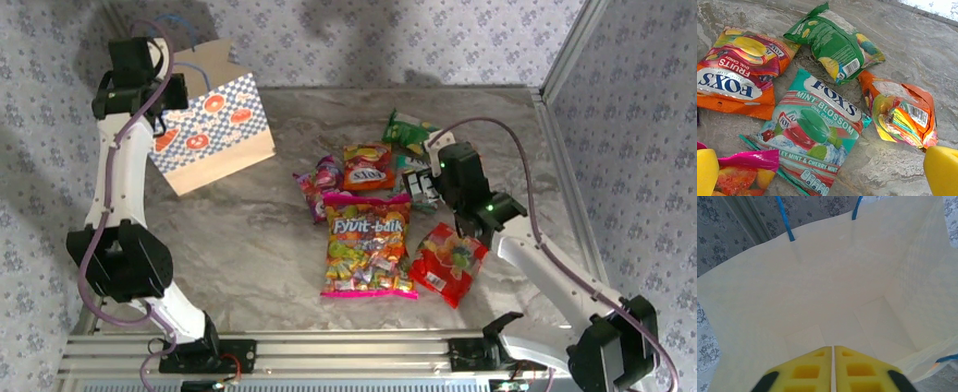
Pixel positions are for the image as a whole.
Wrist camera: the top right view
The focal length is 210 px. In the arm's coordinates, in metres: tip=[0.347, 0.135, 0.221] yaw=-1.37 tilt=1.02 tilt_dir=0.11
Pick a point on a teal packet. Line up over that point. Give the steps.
Teal packet: at (810, 132)
Spot straight below the gripper: (797, 192)
Error right in the image ≈ 0.012 m
Error up in the image ≈ 0.064 m
Image right, in the arm's axes = (cos(yaw), sin(yaw)) = (cos(-1.37), sin(-1.37)) = (0.199, -0.980)
Image up, in the arm's axes = (-sin(yaw), cos(yaw)) = (0.980, 0.199)
Move = error right * image right + error up * image up = 0.012 * (0.199, -0.980) + 0.064 * (0.980, 0.199) = (0.065, 0.001) m
New position = tip + move = (0.347, 0.135) + (0.065, 0.001) = (0.412, 0.136) m
Distance to move = sqrt(0.065^2 + 0.001^2) = 0.065 m
Lined up already (within 0.02 m)? 0.065 >= 0.02, so no
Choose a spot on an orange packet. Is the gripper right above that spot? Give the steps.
Orange packet: at (735, 75)
Spot straight below the gripper: (797, 192)
Error right in the image ≈ -0.092 m
Error up in the image ≈ 0.139 m
Image right, in the arm's axes = (cos(yaw), sin(yaw)) = (cos(-1.37), sin(-1.37)) = (0.199, -0.980)
Image up, in the arm's axes = (-sin(yaw), cos(yaw)) = (0.980, 0.199)
Move = error right * image right + error up * image up = -0.092 * (0.199, -0.980) + 0.139 * (0.980, 0.199) = (0.118, 0.118) m
New position = tip + move = (0.347, 0.135) + (0.118, 0.118) = (0.465, 0.253) m
Distance to move = sqrt(0.118^2 + 0.118^2) = 0.167 m
Lined up (within 0.02 m)? 0.167 >= 0.02, so no
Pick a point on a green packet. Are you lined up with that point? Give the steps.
Green packet: at (834, 45)
Spot straight below the gripper: (797, 192)
Error right in the image ≈ 0.046 m
Error up in the image ≈ 0.198 m
Image right, in the arm's axes = (cos(yaw), sin(yaw)) = (cos(-1.37), sin(-1.37)) = (0.199, -0.980)
Image up, in the arm's axes = (-sin(yaw), cos(yaw)) = (0.980, 0.199)
Move = error right * image right + error up * image up = 0.046 * (0.199, -0.980) + 0.198 * (0.980, 0.199) = (0.203, -0.006) m
New position = tip + move = (0.347, 0.135) + (0.203, -0.006) = (0.550, 0.129) m
Distance to move = sqrt(0.203^2 + (-0.006)^2) = 0.203 m
Lined up (within 0.02 m)? 0.203 >= 0.02, so no
